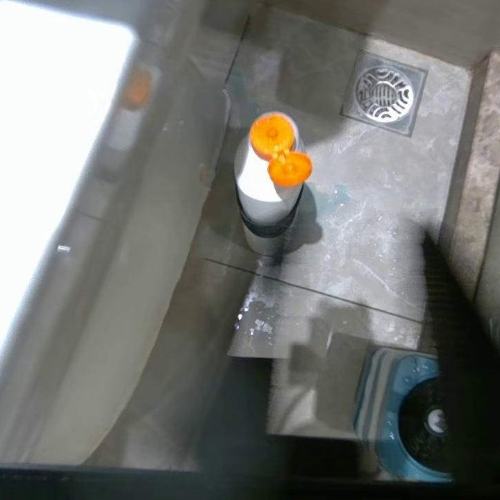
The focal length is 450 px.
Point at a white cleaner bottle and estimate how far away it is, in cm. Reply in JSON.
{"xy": [273, 165], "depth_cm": 30.8}
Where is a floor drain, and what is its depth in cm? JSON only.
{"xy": [385, 89], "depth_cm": 61.6}
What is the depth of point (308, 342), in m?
0.550
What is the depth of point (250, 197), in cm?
35.3
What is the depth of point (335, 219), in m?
0.579
